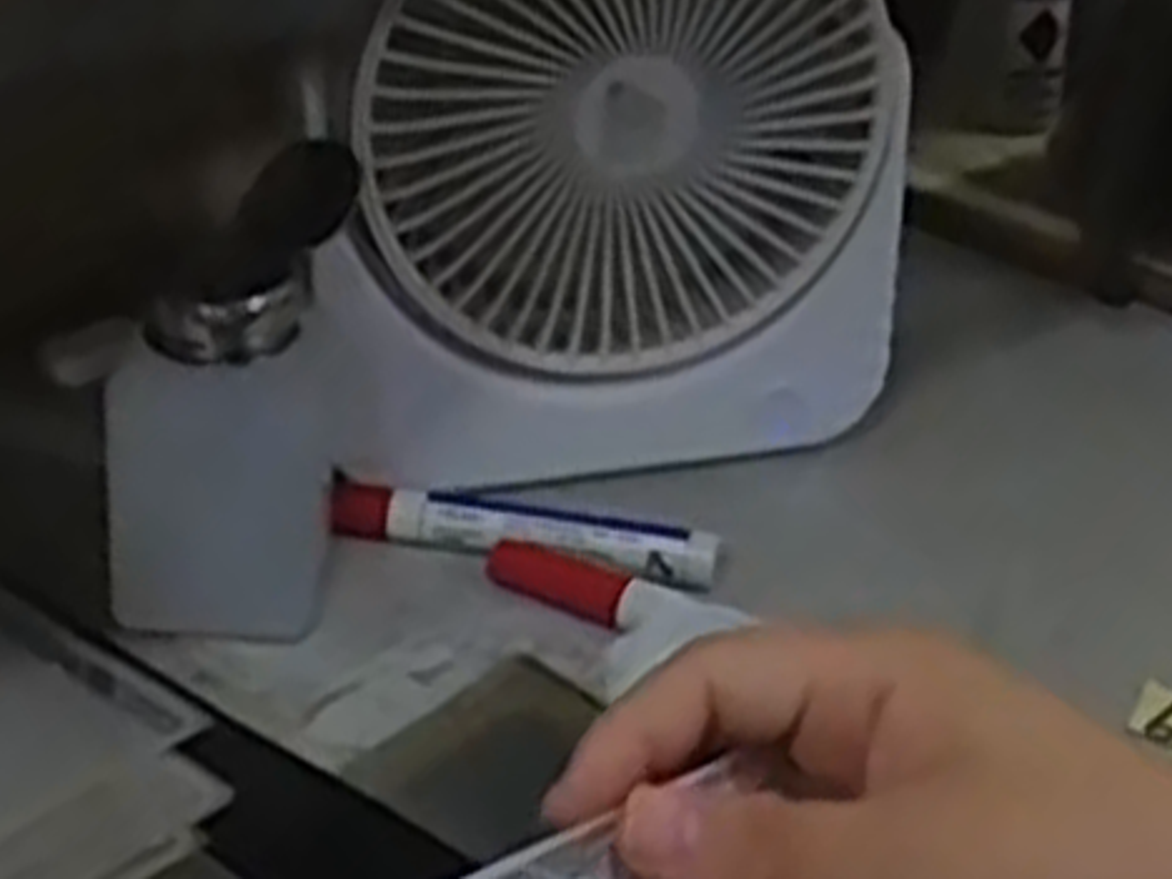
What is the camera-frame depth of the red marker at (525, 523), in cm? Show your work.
Edge pixels: (332, 503), (718, 561)
True size parallel to the image plane ≈ 11.6 cm
Size in the image = √((718 - 332)² + (561 - 503)²) = 390 px
Focal length ≈ 1910 px
Distance = focal length × true size / size in the image = 1910 × 11.6 / 390 = 56.8 cm
